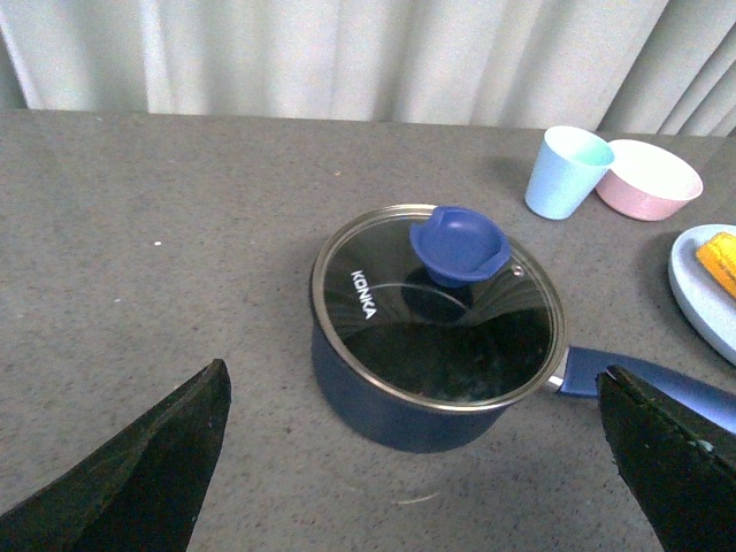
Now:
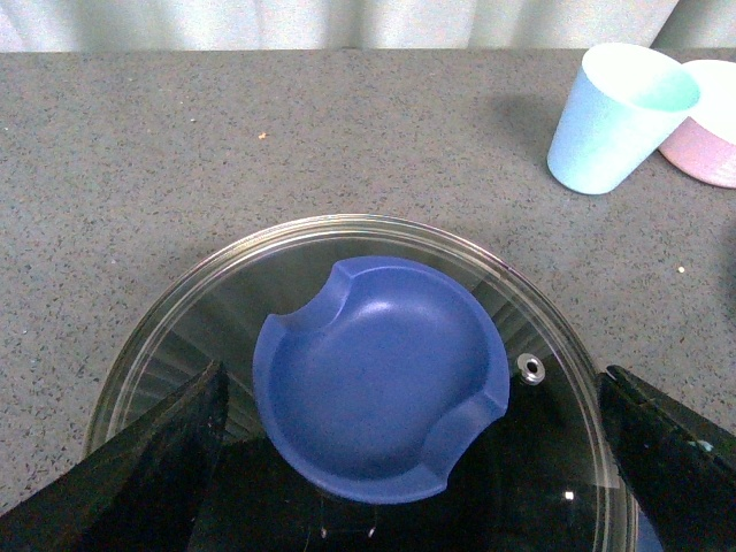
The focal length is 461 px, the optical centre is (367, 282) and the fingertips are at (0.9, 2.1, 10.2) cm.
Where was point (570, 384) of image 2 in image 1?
[539, 289]
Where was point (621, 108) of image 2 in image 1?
[568, 163]
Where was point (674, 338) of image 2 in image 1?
[605, 303]
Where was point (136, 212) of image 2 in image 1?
[263, 215]
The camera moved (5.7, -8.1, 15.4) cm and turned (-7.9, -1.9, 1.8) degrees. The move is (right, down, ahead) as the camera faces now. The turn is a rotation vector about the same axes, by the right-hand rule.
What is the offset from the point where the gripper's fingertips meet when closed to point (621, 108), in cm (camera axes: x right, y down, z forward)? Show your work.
Match in image 1: (568, 163)
Lens distortion: small
Corrected for the turn = (568, 163) rotated by (7.9, 1.9, -1.8) degrees = (592, 83)
Parallax in x = 592 − 621 = -29 px
Pixels from centre = 592 − 367 = 225 px
Depth = (focal length × move right − pixels from centre × move ahead) ÷ parallax = (461 × 5.7 − 225 × 15.4) ÷ (-29) = (2627.7 − 3465) ÷ (-29) = -837.3 ÷ (-29) = 28.9 cm
Right of the camera ≈ 16.2 cm
Down from the camera ≈ -11.0 cm
Offset = (right, down, depth) − fingertips = (16.2, -11.0, 28.9) − (0.9, 2.1, 10.2) = (15.3, -13.1, 18.7) cm
Is that point where the fingertips would close? no
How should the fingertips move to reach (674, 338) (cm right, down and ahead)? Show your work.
Match in image 1: (605, 303)
Lens distortion: small
Corrected for the turn = (605, 303) rotated by (7.9, 1.9, -1.8) degrees = (625, 231)
Parallax in y = 231 − 338 = -107 px
Pixels from centre = 231 − 282 = -51 px
Depth = (focal length × move down − pixels from centre × move ahead) ÷ parallax = (461 × (-8.1) − (-51) × 15.4) ÷ (-107) = (-3734.1 − (-785.4)) ÷ (-107) = -2948.7 ÷ (-107) = 27.6 cm
Right of the camera ≈ 18.7 cm
Down from the camera ≈ 3.4 cm
Offset = (right, down, depth) − fingertips = (18.7, 3.4, 27.6) − (0.9, 2.1, 10.2) = (17.8, 1.3, 17.4) cm
Is that point where the fingertips would close? no
